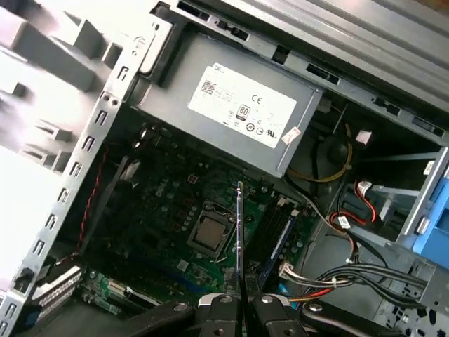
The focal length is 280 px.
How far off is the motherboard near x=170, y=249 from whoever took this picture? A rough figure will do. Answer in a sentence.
In this image, the depth of the motherboard near x=170, y=249 is roughly 0.37 m.
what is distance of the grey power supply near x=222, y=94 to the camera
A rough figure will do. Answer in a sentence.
The grey power supply near x=222, y=94 is at a depth of 0.22 m.
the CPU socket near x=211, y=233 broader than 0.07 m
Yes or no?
no
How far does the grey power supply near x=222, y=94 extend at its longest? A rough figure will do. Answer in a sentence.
In real life, the grey power supply near x=222, y=94 is about 0.12 m long.
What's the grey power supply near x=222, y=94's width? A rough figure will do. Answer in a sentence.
From the image, the width of the grey power supply near x=222, y=94 is estimated at 0.08 m.
